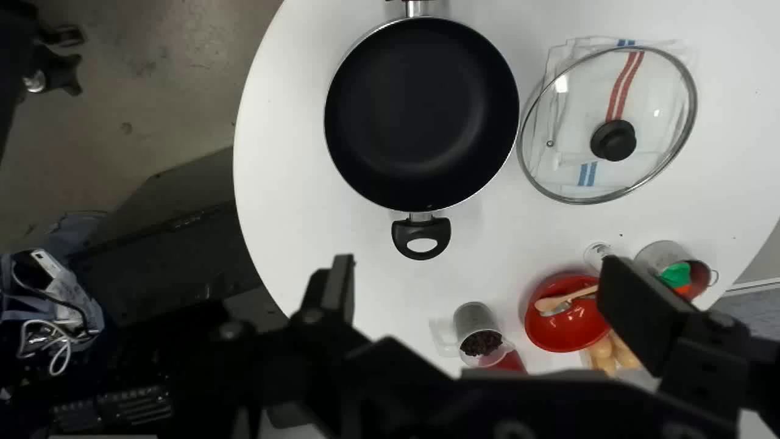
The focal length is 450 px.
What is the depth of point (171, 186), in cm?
130.4
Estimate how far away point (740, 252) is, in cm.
81.3
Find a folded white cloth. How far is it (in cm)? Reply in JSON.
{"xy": [581, 49], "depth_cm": 62.8}
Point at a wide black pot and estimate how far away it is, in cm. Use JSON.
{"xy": [420, 116], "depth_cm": 66.0}
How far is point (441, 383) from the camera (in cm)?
8.6
